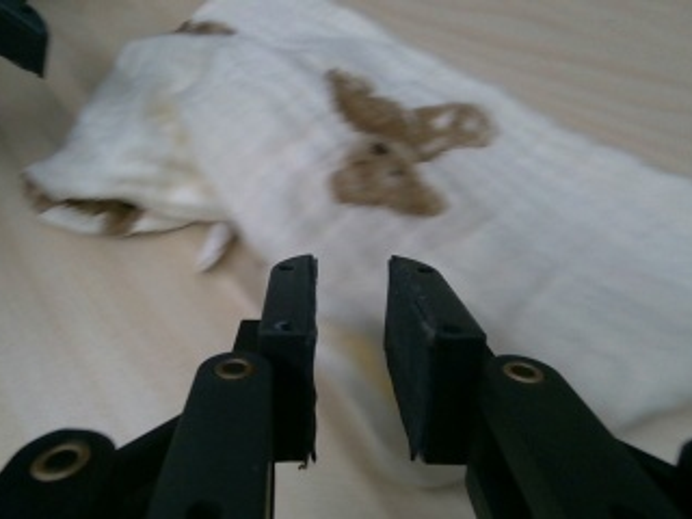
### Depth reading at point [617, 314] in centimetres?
The photo places point [617, 314] at a depth of 15.1 cm.

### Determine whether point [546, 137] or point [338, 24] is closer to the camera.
From the camera's viewpoint, the closer of point [546, 137] and point [338, 24] is point [546, 137].

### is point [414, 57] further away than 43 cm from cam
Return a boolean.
False

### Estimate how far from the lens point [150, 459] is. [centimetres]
Point [150, 459] is at a depth of 6.1 cm.

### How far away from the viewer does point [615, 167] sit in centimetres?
Point [615, 167] appears at a camera distance of 17.7 cm.

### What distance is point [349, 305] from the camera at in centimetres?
From where the picture was taken, point [349, 305] is about 15.9 cm away.

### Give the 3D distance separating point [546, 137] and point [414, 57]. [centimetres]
Point [414, 57] lies at a distance from point [546, 137] of about 7.0 cm.

